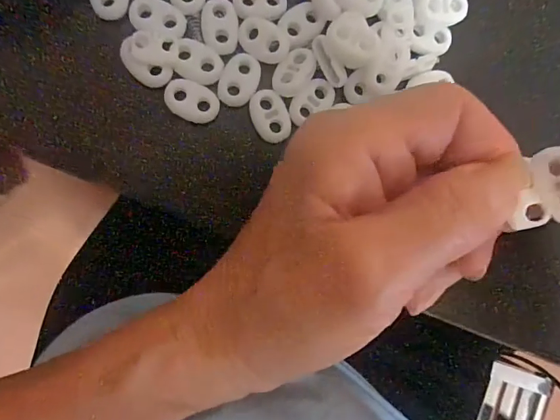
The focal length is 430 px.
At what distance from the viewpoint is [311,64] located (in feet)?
0.58

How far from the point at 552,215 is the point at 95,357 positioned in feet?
0.62

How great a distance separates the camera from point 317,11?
0.594 ft

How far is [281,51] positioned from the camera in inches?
7.05

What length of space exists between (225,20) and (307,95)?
0.04 meters

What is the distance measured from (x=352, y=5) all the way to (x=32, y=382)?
0.20m

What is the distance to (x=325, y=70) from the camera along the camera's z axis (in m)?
0.18

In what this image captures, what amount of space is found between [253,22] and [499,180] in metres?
0.12

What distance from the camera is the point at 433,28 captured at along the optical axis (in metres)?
0.19

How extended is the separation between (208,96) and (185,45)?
0.02m

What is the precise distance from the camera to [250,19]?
17.9 cm

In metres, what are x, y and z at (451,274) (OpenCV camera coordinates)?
(0.058, 0.022, 0.146)

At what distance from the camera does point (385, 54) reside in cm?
17.5

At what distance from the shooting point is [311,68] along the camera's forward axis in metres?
0.18

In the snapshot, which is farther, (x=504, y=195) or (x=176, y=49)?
(x=176, y=49)

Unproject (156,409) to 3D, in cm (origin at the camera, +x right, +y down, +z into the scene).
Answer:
(-6.0, 9.7, 20.8)

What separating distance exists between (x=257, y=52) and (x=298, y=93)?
0.02m

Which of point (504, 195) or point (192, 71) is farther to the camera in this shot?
point (192, 71)

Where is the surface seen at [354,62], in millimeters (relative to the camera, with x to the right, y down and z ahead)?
(30, -60, 176)

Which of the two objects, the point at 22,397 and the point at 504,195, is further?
the point at 22,397

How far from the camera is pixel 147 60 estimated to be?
170 mm
